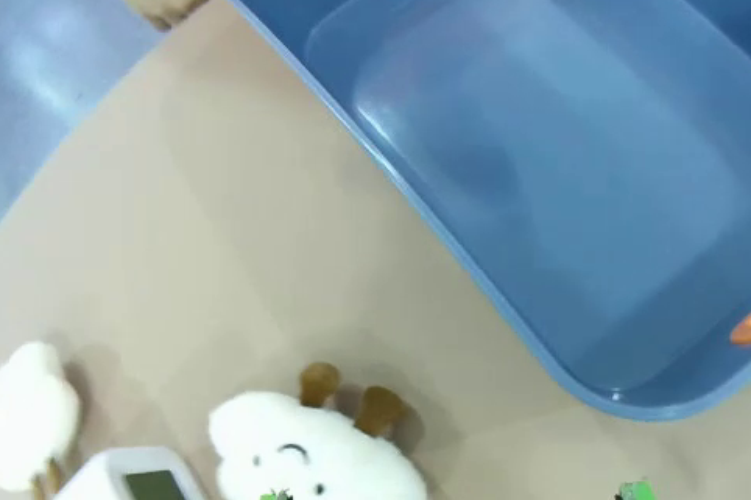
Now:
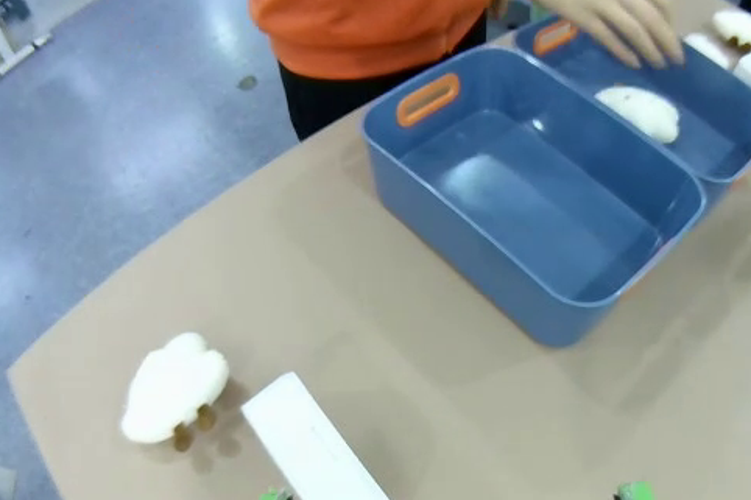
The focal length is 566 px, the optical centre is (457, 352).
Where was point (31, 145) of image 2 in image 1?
[84, 4]
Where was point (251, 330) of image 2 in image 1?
[119, 323]
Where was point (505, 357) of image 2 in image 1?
[508, 404]
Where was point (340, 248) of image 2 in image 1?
[245, 173]
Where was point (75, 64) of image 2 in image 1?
out of view
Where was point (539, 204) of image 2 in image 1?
[615, 79]
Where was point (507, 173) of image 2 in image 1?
[555, 16]
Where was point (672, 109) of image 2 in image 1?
out of view
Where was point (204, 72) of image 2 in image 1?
out of view
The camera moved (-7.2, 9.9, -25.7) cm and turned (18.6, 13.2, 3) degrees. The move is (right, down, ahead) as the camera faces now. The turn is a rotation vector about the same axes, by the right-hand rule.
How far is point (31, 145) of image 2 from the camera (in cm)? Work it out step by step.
Same point in image 1: (84, 4)
Lens distortion: too large to triangulate
Depth by eye ≈ 168.2 cm
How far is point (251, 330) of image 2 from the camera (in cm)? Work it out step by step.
Same point in image 1: (119, 323)
Lens distortion: too large to triangulate
Depth by eye ≈ 48.3 cm
